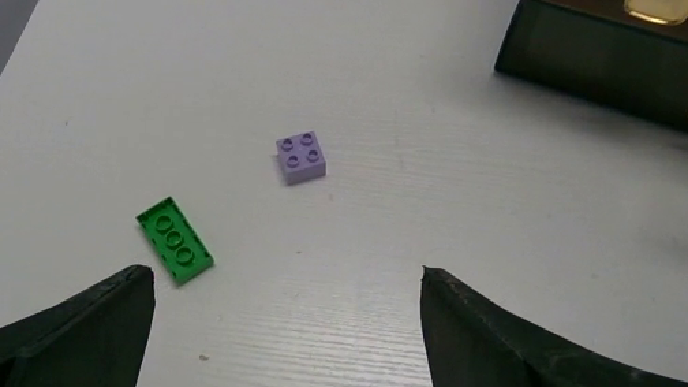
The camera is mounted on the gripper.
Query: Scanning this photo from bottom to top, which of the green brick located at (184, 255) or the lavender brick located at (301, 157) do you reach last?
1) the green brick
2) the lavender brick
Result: 2) the lavender brick
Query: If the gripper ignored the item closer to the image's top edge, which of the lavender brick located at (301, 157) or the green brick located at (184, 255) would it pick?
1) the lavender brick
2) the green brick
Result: 2) the green brick
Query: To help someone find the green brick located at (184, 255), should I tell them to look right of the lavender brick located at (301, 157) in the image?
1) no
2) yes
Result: 1) no
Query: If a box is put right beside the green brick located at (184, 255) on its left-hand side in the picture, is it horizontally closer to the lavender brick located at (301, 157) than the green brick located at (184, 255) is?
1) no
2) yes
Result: 1) no
